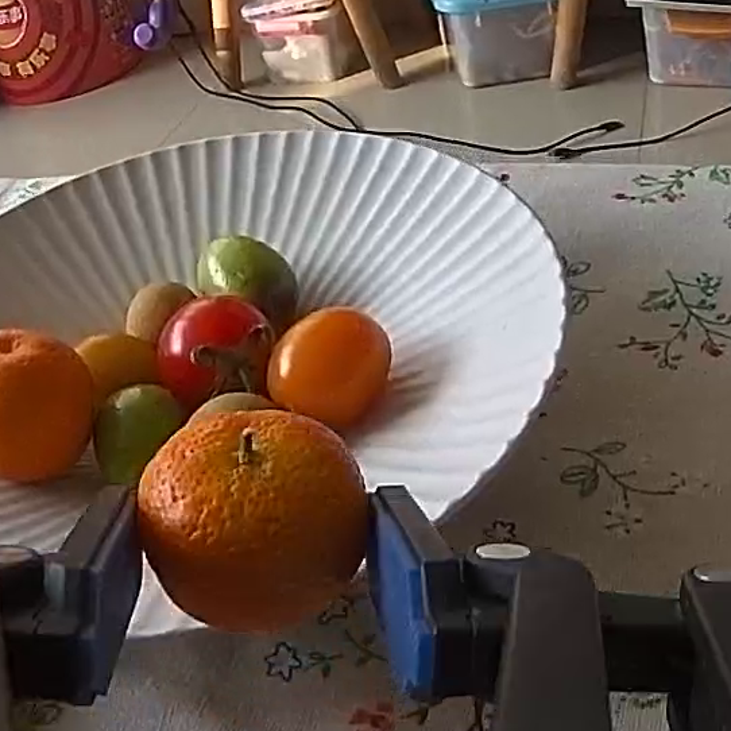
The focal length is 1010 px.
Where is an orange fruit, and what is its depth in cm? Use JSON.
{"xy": [255, 514], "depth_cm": 12.6}
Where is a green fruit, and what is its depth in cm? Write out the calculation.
Pixel: (135, 422)
Edges: (99, 468), (162, 388)
Span in the image = √((162 − 99)² + (468 − 388)²) = 102 px
True span ≈ 2.8 cm
Depth = focal length × true span / span in the image = 1010 × 2.8 / 102 = 27.7 cm
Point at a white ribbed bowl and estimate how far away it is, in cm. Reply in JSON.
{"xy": [405, 234], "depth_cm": 30.8}
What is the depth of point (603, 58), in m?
1.171
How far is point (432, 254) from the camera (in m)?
0.297
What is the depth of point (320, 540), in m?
0.126
